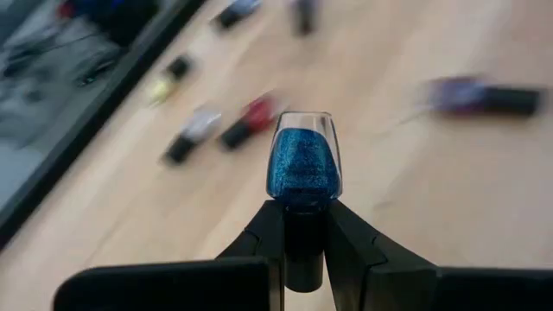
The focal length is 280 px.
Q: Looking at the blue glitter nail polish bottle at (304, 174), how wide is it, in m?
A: 0.023 m
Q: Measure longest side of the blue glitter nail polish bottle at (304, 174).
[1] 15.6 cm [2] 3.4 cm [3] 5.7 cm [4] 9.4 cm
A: [2]
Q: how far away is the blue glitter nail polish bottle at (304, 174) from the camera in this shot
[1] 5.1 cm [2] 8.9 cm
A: [2]
